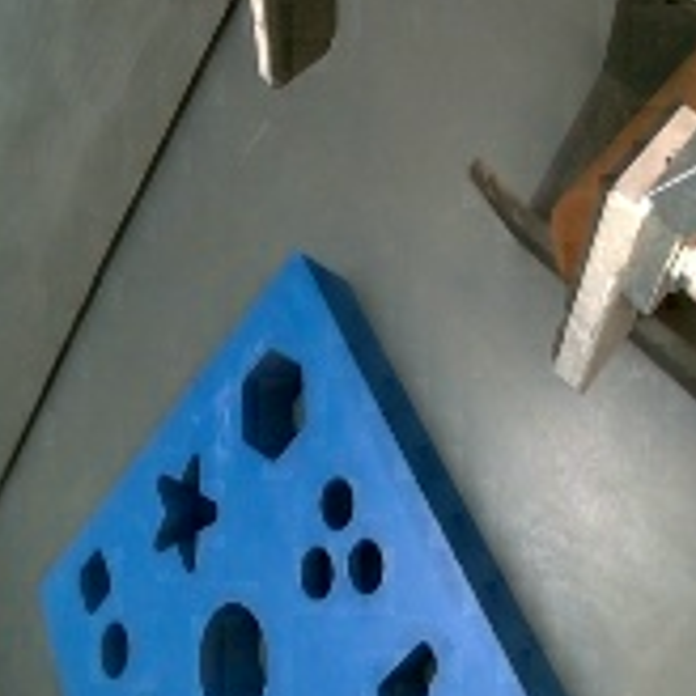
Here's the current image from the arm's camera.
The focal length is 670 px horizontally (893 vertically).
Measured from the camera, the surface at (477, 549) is 0.31 m away.
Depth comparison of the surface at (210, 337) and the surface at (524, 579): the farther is the surface at (210, 337).
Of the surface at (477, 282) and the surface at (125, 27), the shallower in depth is the surface at (477, 282).
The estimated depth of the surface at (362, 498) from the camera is 0.31 m.
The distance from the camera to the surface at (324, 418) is 0.33 m.
